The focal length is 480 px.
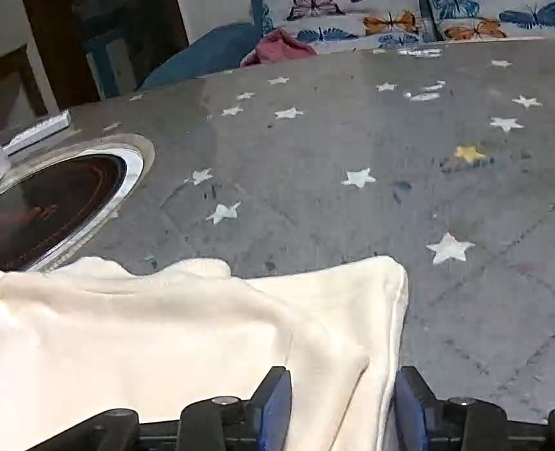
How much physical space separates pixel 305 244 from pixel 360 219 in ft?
0.116

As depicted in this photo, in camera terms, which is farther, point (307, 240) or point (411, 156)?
point (411, 156)

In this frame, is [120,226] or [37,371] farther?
[120,226]

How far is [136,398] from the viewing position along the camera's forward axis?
0.536 ft

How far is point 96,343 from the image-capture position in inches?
7.57

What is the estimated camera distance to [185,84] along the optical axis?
63.8 cm

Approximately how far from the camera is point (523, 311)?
178 mm

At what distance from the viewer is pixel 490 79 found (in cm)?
41.7

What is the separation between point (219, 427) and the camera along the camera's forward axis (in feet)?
0.270

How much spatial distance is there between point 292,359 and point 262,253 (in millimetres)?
106

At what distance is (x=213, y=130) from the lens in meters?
0.448

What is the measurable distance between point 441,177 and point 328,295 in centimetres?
14.1

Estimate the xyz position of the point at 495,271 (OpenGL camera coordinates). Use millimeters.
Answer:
(99, -20, -203)

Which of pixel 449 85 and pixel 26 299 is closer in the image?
pixel 26 299

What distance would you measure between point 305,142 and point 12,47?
103.11 inches

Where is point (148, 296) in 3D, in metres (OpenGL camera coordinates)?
(-0.055, -0.029, -0.199)

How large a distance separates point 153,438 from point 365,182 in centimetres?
23.8

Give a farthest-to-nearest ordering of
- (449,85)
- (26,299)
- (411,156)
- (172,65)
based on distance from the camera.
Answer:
(172,65), (449,85), (411,156), (26,299)

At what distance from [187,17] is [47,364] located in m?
2.163

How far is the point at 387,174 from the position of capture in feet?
0.987

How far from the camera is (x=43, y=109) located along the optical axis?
2456 mm

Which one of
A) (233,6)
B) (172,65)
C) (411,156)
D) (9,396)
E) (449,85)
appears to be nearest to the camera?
(9,396)

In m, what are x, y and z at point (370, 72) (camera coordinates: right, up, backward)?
(0.096, 0.166, -0.496)
